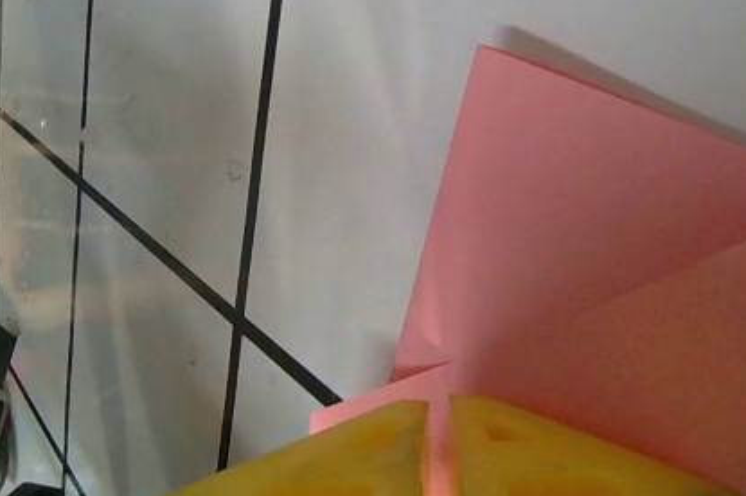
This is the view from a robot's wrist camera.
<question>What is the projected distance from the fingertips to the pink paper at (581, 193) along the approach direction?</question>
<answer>0.2 inches</answer>
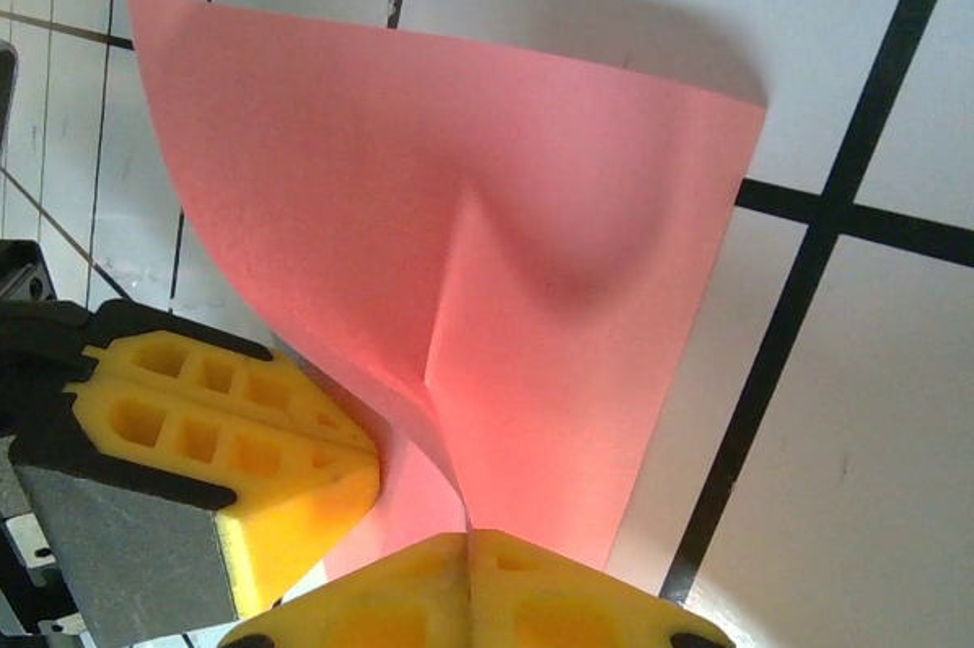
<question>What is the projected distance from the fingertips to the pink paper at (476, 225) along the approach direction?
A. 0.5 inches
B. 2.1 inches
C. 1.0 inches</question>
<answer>B.</answer>
